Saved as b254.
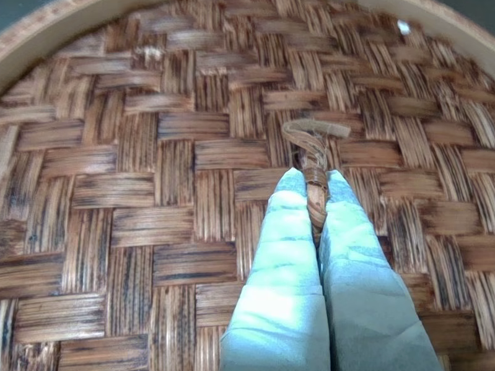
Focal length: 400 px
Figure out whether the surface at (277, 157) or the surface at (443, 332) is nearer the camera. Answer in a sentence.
That's the surface at (443, 332).
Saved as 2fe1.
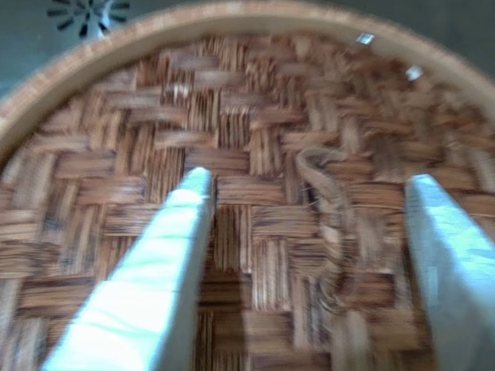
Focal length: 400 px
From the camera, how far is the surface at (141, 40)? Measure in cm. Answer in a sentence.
It's 18.0 cm away.
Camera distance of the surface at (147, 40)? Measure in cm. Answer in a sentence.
It's about 18.2 cm away.
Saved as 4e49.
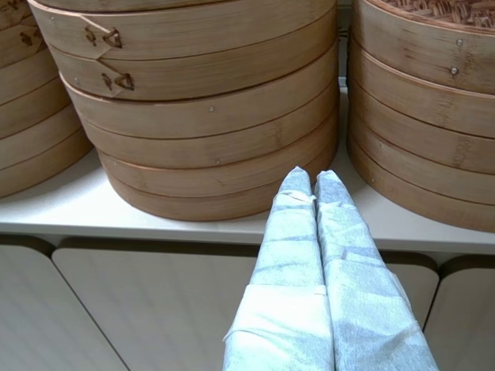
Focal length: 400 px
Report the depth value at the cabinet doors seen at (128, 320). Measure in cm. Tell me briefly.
Approximately 56.0 cm.
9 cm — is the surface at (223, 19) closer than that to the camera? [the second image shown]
no
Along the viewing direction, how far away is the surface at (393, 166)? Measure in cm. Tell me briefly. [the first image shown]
14.5 cm from the camera.
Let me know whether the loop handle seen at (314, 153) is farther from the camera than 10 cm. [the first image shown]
yes
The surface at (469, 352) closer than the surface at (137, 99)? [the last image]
no
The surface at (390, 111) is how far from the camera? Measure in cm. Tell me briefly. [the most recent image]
Close to 33.2 cm.
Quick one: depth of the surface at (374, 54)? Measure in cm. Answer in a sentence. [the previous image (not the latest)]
It's roughly 19.3 cm from the lens.
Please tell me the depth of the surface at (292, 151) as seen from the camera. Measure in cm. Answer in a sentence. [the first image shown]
The depth is 14.7 cm.
